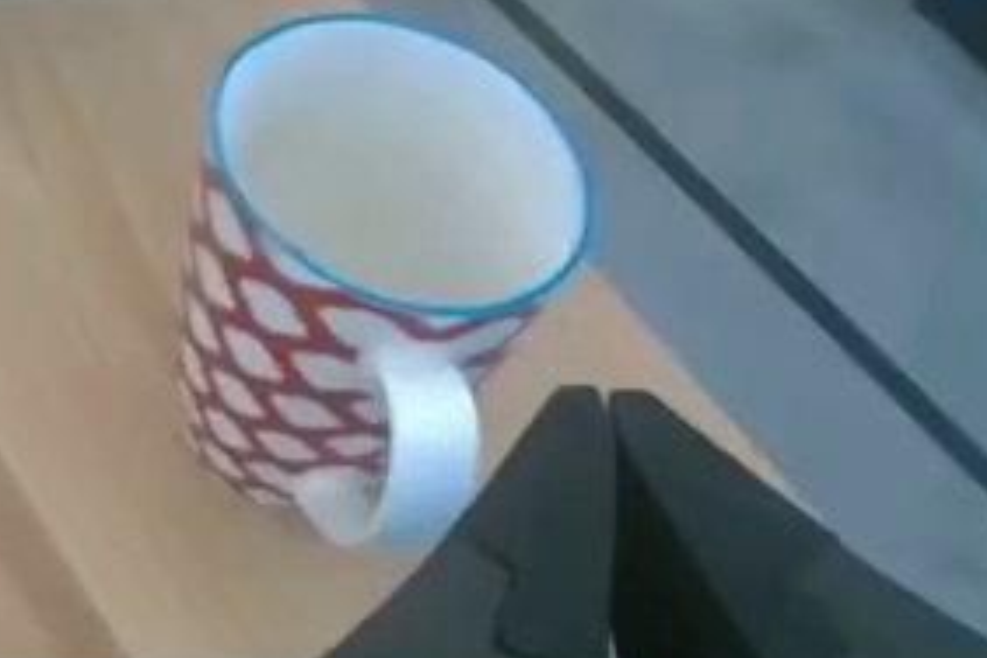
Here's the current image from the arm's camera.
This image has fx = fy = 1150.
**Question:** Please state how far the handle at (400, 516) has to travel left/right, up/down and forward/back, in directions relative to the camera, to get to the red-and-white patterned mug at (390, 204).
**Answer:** left: 0.2 in; up: 2.4 in; forward: 1.5 in

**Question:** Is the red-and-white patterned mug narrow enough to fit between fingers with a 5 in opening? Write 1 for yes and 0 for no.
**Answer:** 1

